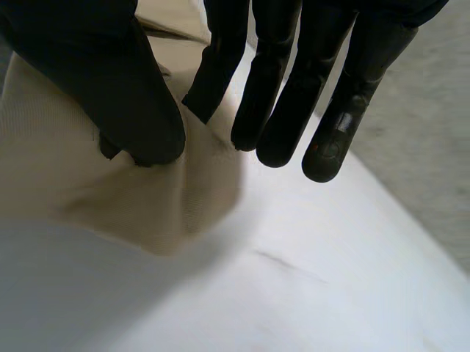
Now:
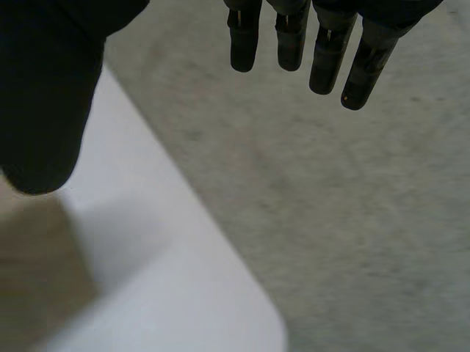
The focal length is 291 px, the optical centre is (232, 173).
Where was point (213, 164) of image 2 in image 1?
[400, 156]
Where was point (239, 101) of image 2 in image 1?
[426, 91]
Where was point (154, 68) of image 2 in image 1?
[331, 76]
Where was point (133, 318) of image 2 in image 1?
[409, 294]
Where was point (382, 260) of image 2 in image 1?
out of view
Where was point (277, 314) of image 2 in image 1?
out of view
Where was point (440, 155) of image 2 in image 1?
out of view
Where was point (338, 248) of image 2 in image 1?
out of view
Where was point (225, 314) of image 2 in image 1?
[457, 297]
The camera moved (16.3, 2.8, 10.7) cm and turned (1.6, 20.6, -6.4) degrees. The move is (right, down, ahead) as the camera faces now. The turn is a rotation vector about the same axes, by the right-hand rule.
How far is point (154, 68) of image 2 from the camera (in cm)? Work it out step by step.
Same point in image 1: (331, 76)
Lens distortion: small
Corrected for the turn = (331, 76) rotated by (-1.6, -20.6, 6.4) degrees = (232, 96)
Disparity in x = 232 - 154 = 78 px
Pixels from centre = 232 - 232 = 0 px
Depth = (focal length · move right - pixels from centre · move ahead) / disparity = (291 · 16.3 - 0 · 10.7) / 78 = (4743.3 - 0) / 78 = 4743.3 / 78 = 60.8 cm
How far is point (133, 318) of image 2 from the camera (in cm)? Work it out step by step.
Same point in image 1: (409, 294)
Lens distortion: small
Corrected for the turn = (409, 294) rotated by (-1.6, -20.6, 6.4) degrees = (276, 299)
Disparity in x = 276 - 133 = 143 px
Pixels from centre = 276 - 232 = 44 px
Depth = (focal length · move right - pixels from centre · move ahead) / disparity = (291 · 16.3 - 44 · 10.7) / 143 = (4743.3 - 470.8) / 143 = 4272.5 / 143 = 29.9 cm
